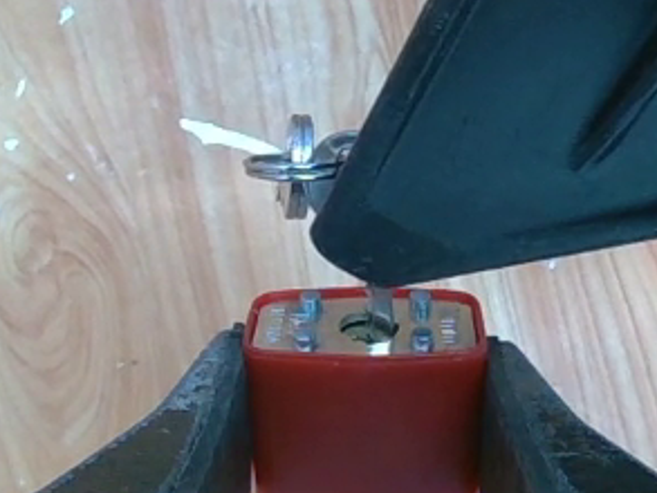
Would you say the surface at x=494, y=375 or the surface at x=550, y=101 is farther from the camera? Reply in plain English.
Farther: the surface at x=494, y=375
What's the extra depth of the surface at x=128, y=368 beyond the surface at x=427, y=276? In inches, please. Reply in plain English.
Roughly 4.7 in farther from the camera.
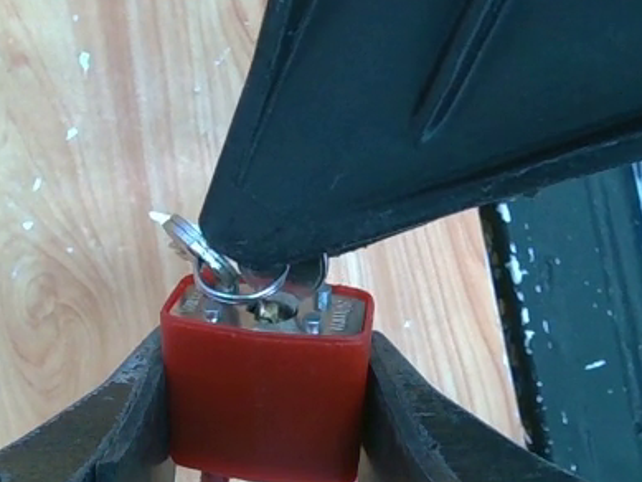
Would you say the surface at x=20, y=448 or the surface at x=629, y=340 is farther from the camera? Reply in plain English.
Farther: the surface at x=629, y=340
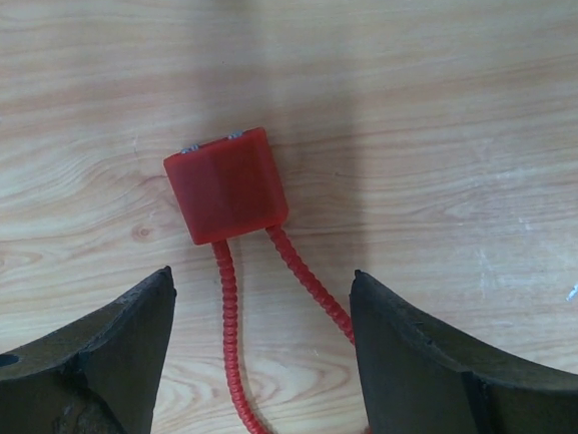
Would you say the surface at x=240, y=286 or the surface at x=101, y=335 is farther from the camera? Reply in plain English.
Farther: the surface at x=240, y=286
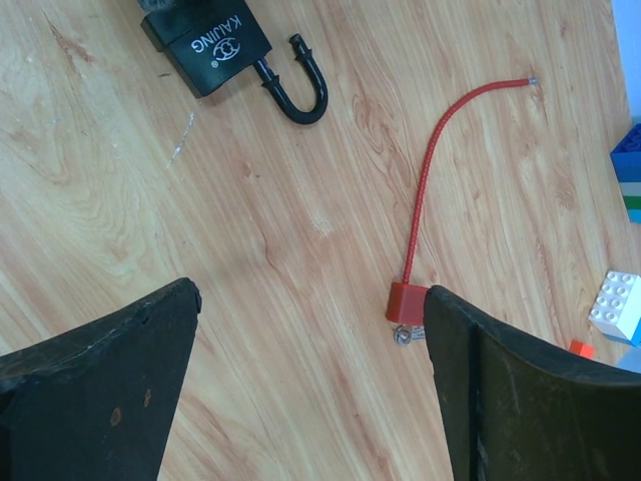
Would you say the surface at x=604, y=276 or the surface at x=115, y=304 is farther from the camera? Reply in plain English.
Farther: the surface at x=604, y=276
